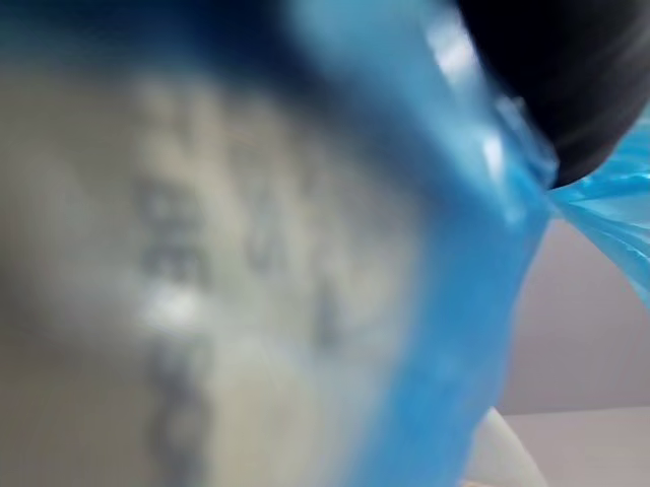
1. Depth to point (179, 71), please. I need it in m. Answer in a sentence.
The range from the camera to point (179, 71) is 0.111 metres.
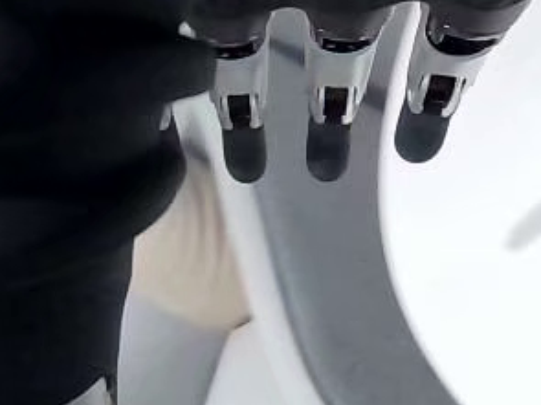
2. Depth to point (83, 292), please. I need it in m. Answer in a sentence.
The range from the camera to point (83, 292) is 0.059 metres.
